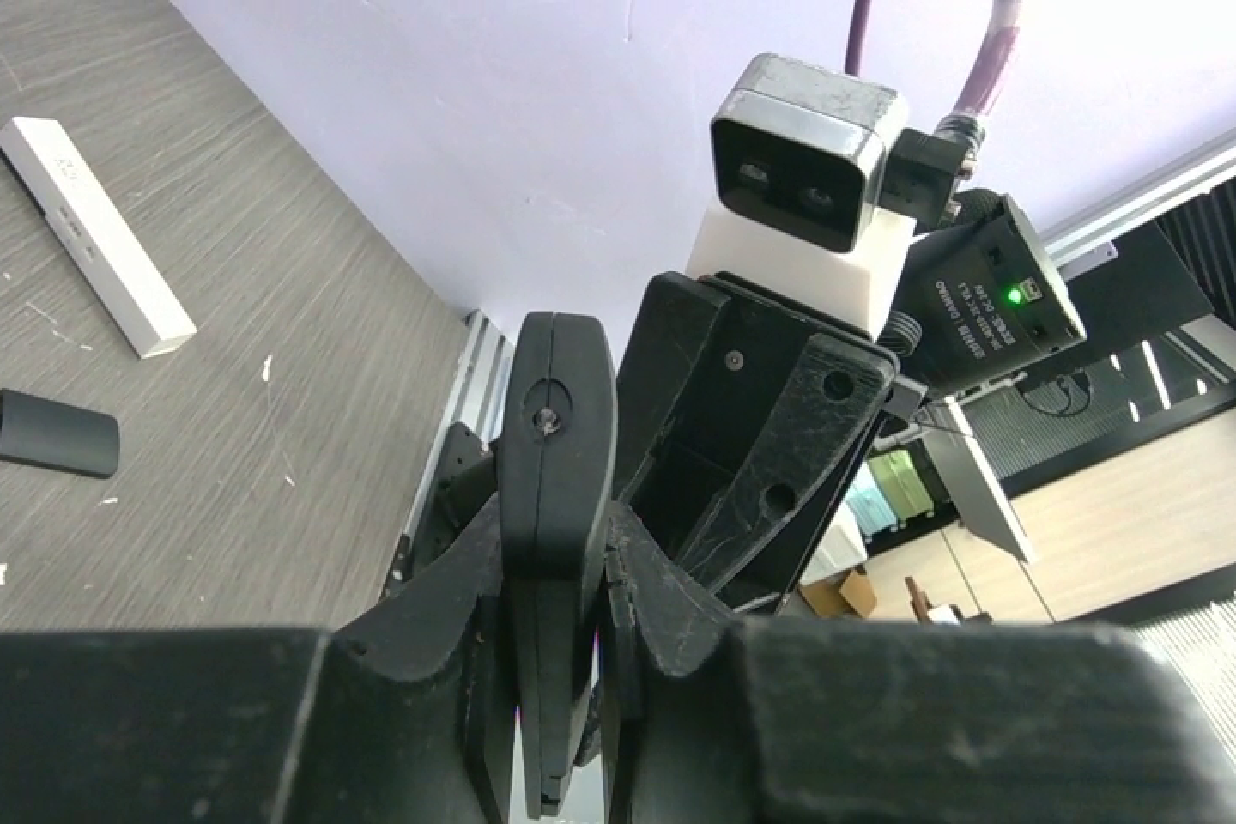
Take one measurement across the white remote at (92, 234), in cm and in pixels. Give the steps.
True span ~ 3.6 cm
Endpoints: (68, 251), (120, 216)
Span in the image = sqrt((120 - 68)**2 + (251 - 216)**2) = 63 px
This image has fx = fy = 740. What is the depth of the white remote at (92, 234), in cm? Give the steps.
Distance from the camera = focal length * true span / span in the image = 740 * 3.6 / 63 = 42.3 cm
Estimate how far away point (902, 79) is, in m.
0.704
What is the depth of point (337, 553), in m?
0.501
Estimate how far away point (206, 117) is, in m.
0.617
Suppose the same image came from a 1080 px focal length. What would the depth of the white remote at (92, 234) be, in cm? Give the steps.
Distance from the camera = focal length * true span / span in the image = 1080 * 3.6 / 63 = 61.7 cm
